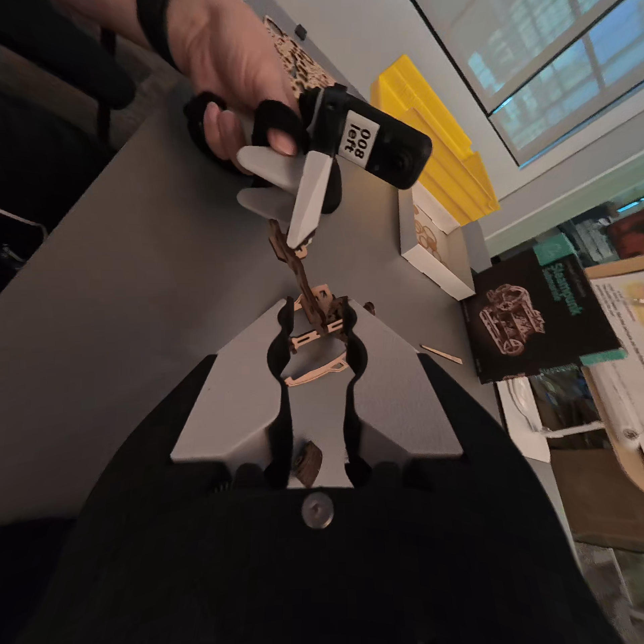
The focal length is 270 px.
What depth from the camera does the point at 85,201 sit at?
0.18 metres

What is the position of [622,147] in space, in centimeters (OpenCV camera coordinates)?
(267.9, -155.9, 240.8)

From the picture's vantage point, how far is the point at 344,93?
185 millimetres

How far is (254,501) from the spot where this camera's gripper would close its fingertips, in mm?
113

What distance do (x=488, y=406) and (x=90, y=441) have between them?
19.21 inches

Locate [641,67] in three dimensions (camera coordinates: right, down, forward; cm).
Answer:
(260.8, -207.8, 220.4)

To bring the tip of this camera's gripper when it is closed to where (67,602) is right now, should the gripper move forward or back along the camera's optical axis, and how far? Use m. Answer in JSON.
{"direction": "back", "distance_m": 0.110}

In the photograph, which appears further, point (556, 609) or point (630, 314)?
point (630, 314)

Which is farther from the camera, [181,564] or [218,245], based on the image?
[218,245]

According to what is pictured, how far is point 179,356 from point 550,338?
1.511 ft

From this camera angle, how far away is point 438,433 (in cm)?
6.8

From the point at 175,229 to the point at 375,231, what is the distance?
28.6 cm

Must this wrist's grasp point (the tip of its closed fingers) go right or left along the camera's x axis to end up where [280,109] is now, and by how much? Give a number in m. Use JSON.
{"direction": "left", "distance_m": 0.025}

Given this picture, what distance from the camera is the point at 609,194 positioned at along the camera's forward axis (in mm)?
2687

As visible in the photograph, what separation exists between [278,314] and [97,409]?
0.383 feet

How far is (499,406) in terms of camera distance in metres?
0.46

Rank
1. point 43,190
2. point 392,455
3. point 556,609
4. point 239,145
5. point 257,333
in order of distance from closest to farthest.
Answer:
point 556,609
point 392,455
point 257,333
point 239,145
point 43,190

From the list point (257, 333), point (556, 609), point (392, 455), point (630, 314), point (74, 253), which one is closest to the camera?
point (556, 609)

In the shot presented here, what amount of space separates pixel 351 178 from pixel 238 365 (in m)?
0.41

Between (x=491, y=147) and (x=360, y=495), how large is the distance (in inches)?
142.83

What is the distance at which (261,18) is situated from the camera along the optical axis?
1.391ft

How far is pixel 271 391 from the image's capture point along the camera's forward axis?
80 mm

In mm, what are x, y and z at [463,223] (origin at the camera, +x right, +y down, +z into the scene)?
(305, -213, 584)

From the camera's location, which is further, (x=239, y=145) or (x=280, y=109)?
(x=239, y=145)

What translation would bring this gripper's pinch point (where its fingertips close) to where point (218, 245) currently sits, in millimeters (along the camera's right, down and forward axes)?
(-86, -52, 76)

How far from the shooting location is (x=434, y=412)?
0.240ft

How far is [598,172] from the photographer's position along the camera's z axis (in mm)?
2487
